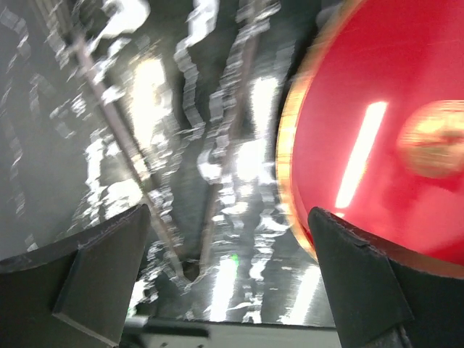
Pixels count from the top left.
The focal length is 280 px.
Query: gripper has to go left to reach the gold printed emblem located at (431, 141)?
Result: Nope.
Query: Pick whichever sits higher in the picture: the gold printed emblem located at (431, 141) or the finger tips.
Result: The gold printed emblem located at (431, 141).
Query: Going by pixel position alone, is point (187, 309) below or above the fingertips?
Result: Below.
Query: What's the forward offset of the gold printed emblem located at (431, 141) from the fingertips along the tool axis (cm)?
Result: 10.5
